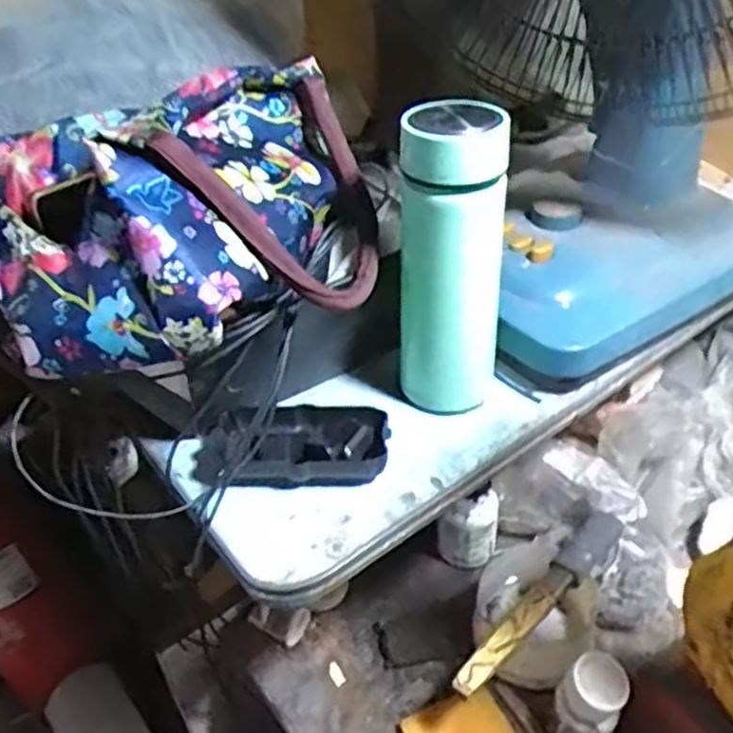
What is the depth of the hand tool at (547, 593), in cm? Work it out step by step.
Opposite edges: (618, 518), (454, 690)
Actual size across the view ≈ 17.4 cm
Apparent size = √((618 − 454)² + (690 − 518)²) = 238 px
Focal length ≈ 710 px
Distance from the camera = focal length × actual size ÷ apparent size = 710 × 17.4 ÷ 238 = 51.9 cm
